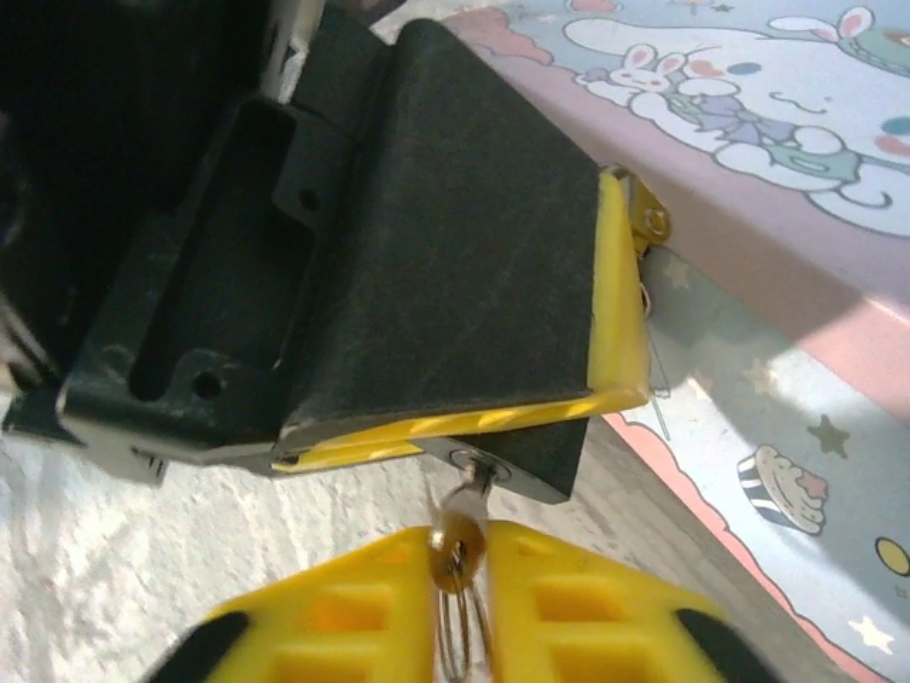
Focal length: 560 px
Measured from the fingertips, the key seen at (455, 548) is 0.4 inches away.
